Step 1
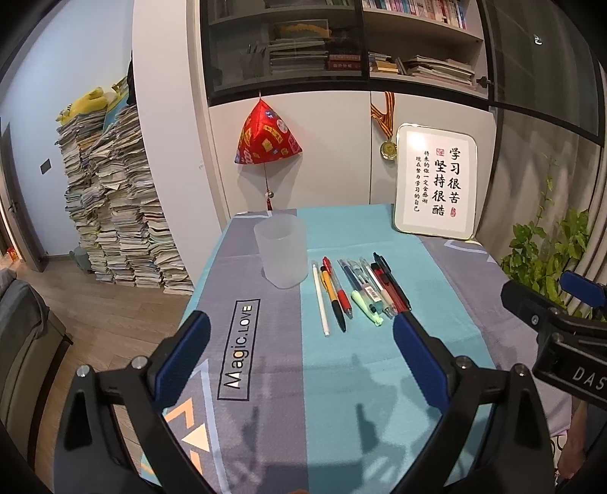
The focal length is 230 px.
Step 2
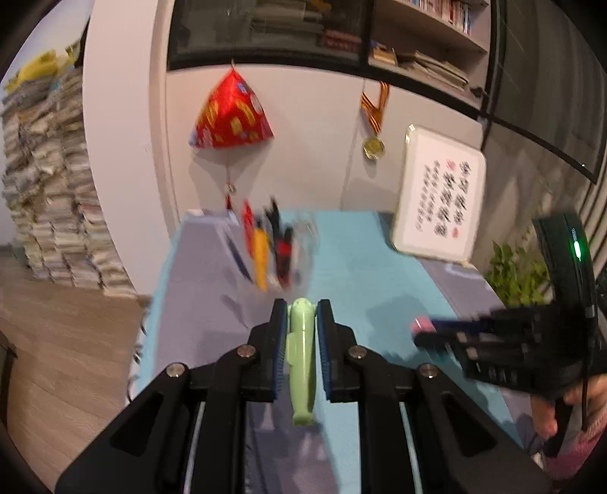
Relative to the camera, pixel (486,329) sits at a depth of 14.4 cm.
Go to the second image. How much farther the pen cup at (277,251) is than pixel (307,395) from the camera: 14.2 cm.
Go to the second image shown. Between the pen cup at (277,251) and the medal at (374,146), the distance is 53.2 cm.
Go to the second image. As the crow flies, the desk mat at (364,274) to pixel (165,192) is 58.7 cm.
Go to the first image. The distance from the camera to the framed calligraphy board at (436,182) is 43.2 cm.
